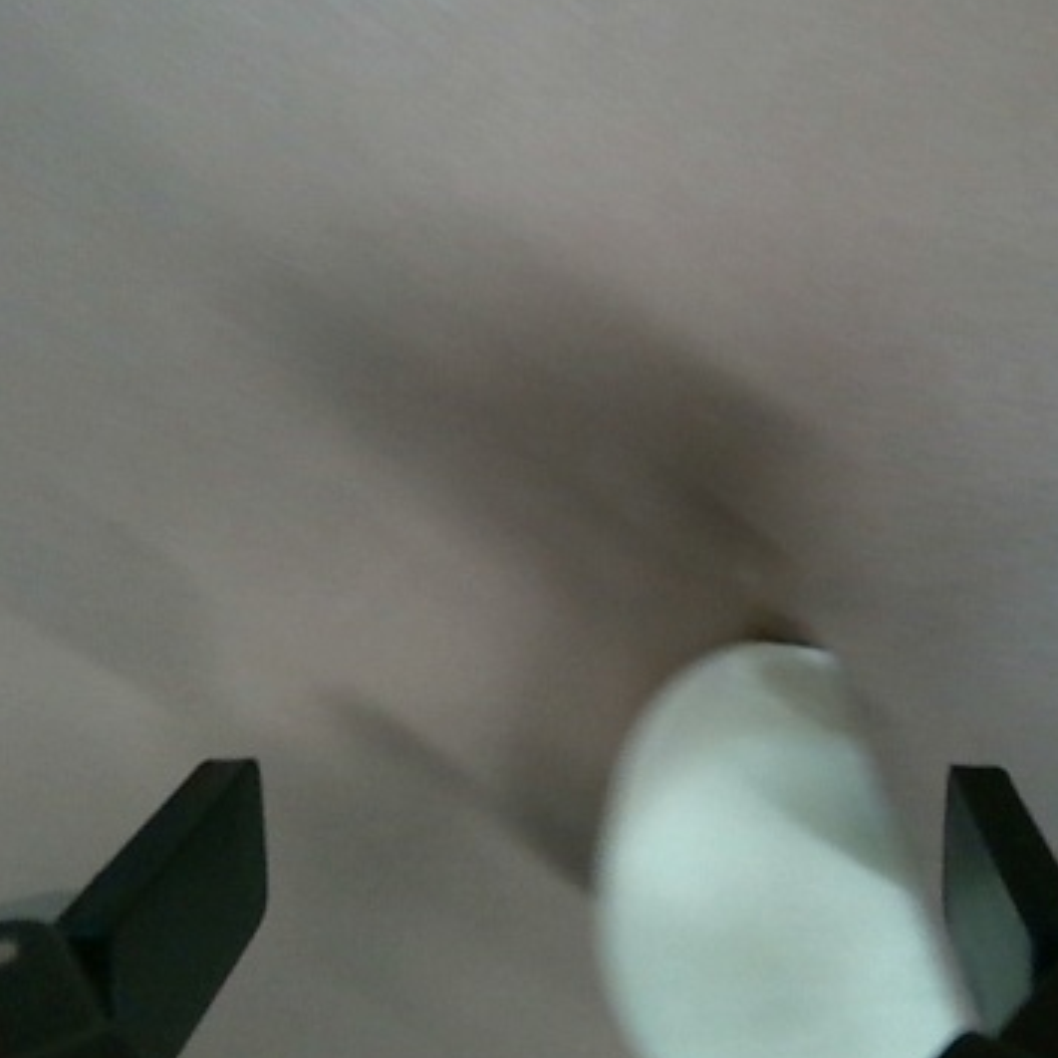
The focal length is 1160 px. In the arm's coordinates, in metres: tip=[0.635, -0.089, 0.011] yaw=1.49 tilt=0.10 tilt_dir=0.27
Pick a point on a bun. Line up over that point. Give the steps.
Bun: pixel (763, 877)
Spot straight below the gripper: (603, 833)
Error right in the image ≈ 0.021 m
Error up in the image ≈ 0.004 m
Image right, in the arm's axes = (cos(yaw), sin(yaw)) = (cos(1.49), sin(1.49)) = (0.081, 0.997)
Image up, in the arm's axes = (-sin(yaw), cos(yaw)) = (-0.997, 0.081)
Move = error right · image right + error up · image up = 0.021 · (0.081, 0.997) + 0.004 · (-0.997, 0.081) = (-0.002, 0.021) m
Target = tip + move = (0.635, -0.089) + (-0.002, 0.021) = (0.633, -0.068) m
Length of the move = √((-0.002)² + 0.021²) = 0.021 m
Lined up before the move (within 0.02 m)? 0.021 ≥ 0.02, so no
